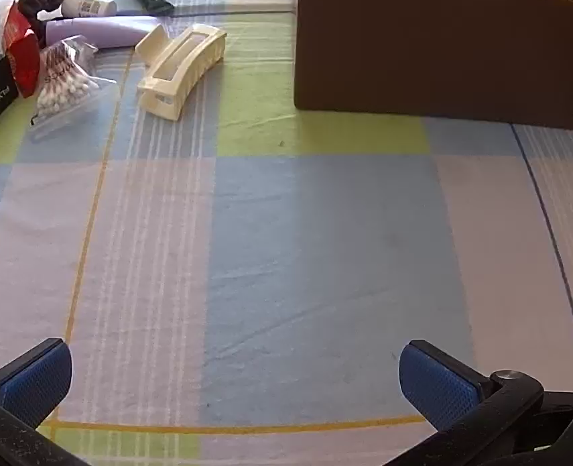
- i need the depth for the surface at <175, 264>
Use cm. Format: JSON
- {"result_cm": 27.2}
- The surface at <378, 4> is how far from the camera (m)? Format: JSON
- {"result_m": 0.264}
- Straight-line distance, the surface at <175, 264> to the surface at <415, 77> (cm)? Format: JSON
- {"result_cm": 19.3}
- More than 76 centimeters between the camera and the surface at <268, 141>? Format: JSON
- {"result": false}
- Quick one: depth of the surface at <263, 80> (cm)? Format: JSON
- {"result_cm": 35.8}
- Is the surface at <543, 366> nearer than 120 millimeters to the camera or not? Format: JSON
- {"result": false}
